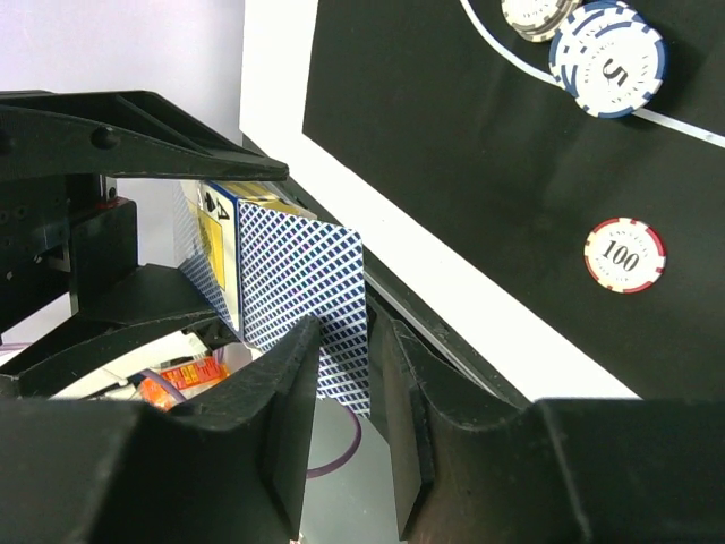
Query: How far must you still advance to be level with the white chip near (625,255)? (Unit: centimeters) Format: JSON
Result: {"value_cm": 7}
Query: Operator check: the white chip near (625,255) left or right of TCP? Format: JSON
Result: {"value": "right"}
